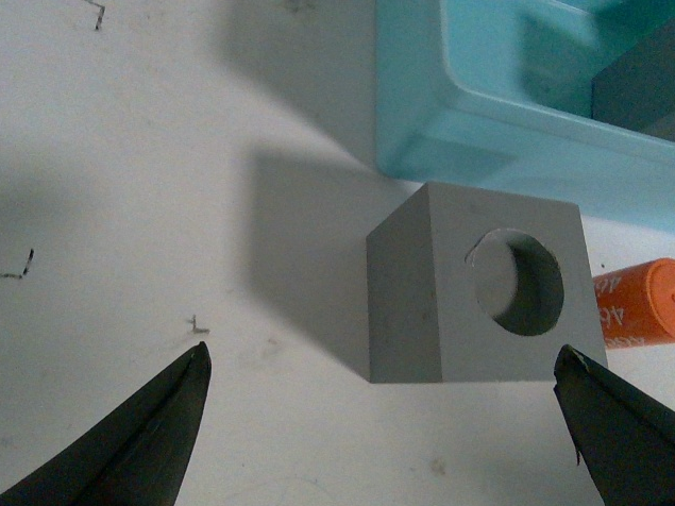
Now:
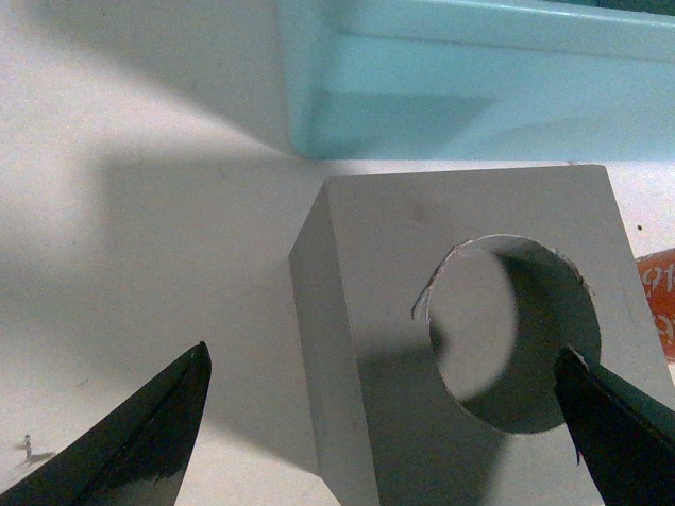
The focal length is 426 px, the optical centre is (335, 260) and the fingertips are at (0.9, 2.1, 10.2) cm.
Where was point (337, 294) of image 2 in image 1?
[424, 242]
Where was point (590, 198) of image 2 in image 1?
[567, 221]
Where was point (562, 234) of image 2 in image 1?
[549, 237]
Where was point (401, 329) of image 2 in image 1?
[459, 264]
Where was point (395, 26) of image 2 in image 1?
[476, 108]
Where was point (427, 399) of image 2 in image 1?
[470, 304]
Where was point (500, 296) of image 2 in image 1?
[509, 268]
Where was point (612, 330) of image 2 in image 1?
[571, 295]
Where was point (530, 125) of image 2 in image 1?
[534, 177]
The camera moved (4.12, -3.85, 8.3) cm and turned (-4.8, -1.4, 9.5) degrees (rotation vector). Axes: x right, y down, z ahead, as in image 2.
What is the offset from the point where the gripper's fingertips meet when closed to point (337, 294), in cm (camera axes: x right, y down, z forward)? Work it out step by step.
Same point in image 1: (424, 242)
Lens distortion: small
Without the rotation = (424, 242) rotated by (4.8, 1.4, -9.5) degrees = (428, 190)
Disparity in y = 190 - 294 = -104 px
Pixels from centre = 190 - 260 = -70 px
Depth = (focal length · move down - pixels from centre · move ahead) / disparity = (426 · (-3.85) - (-70) · 8.3) / (-104) = (-1640.1 - (-581)) / (-104) = -1059.1 / (-104) = 10.2 cm
Right of the camera = (x - centre x) · depth / focal length = (337 - 335) · 10.2 / 426 = 0.0 cm
Down from the camera = (y - centre y) · depth / focal length = (294 - 260) · 10.2 / 426 = 0.8 cm
Offset = (right, down, depth) - fingertips = (0.0, 0.8, 10.2) - (0.9, 2.1, 10.2) = (-0.9, -1.3, 0.0) cm
Between the fingers? maybe
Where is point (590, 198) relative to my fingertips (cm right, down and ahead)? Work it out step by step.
Same point in image 1: (567, 221)
Lens distortion: small
Without the rotation = (567, 221) rotated by (4.8, 1.4, -9.5) degrees = (571, 144)
Disparity in y = 144 - 198 = -54 px
Pixels from centre = 144 - 260 = -116 px
Depth = (focal length · move down - pixels from centre · move ahead) / disparity = (426 · (-3.85) - (-116) · 8.3) / (-54) = (-1640.1 - (-962.8)) / (-54) = -677.3 / (-54) = 12.5 cm
Right of the camera = (x - centre x) · depth / focal length = (590 - 335) · 12.5 / 426 = 7.5 cm
Down from the camera = (y - centre y) · depth / focal length = (198 - 260) · 12.5 / 426 = -1.8 cm
Offset = (right, down, depth) - fingertips = (7.5, -1.8, 12.5) - (0.9, 2.1, 10.2) = (6.6, -3.9, 2.3) cm
Between the fingers? no
